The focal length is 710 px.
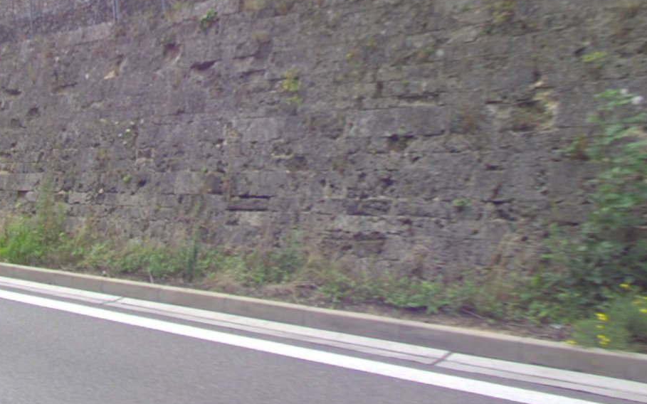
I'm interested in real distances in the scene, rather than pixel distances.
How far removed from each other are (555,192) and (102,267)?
225 inches

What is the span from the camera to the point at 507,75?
7402 millimetres

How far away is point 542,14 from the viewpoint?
736 cm

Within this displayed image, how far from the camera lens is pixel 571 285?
655cm

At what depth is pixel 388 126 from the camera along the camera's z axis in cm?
801

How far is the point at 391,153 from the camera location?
7.90 m

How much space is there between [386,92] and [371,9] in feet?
3.49

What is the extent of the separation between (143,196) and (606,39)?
6039mm

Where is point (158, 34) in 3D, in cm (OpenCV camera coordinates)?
(-249, -246, 1040)

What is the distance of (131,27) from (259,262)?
15.7 feet

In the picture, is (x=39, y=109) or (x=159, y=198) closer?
(x=159, y=198)

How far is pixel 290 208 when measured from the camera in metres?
8.44

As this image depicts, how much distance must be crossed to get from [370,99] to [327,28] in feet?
3.81

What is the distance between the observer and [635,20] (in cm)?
689

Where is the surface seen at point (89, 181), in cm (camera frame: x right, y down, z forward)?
(-360, -30, 1057)

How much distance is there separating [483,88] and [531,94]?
489 millimetres

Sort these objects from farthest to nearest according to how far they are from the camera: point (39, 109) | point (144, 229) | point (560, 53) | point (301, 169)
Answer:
1. point (39, 109)
2. point (144, 229)
3. point (301, 169)
4. point (560, 53)

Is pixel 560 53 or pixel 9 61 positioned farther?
pixel 9 61

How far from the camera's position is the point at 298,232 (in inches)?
323

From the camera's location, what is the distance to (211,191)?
30.1ft

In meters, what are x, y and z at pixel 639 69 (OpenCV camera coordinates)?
(2.75, -1.15, 6.78)

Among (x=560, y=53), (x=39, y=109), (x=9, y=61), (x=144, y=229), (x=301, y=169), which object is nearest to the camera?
(x=560, y=53)

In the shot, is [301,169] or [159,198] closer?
[301,169]
